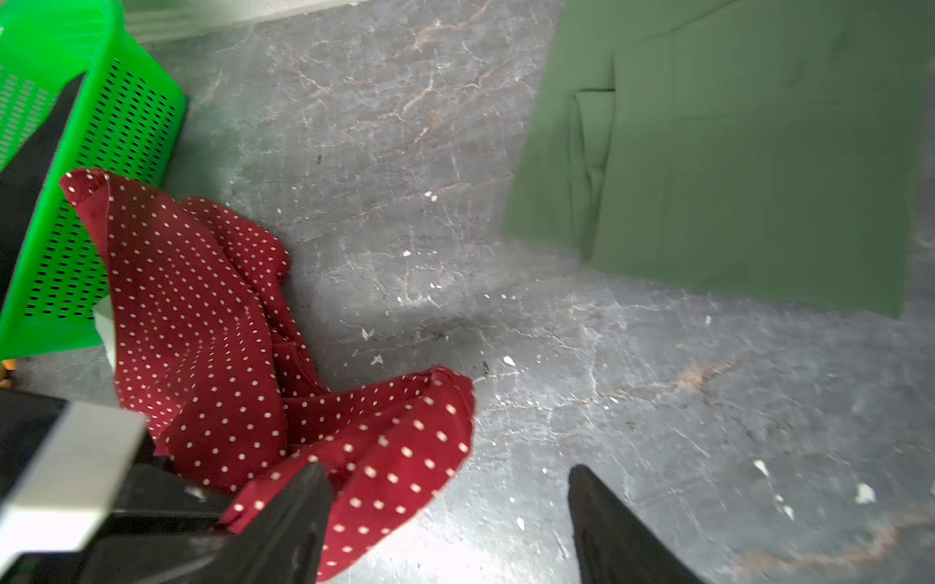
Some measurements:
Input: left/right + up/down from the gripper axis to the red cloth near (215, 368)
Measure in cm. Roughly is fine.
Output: left by 17 cm; down by 6 cm
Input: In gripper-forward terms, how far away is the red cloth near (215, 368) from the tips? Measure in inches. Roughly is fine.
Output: around 5 in
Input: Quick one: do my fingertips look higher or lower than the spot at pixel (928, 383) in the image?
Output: lower
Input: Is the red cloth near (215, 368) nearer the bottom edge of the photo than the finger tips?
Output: no
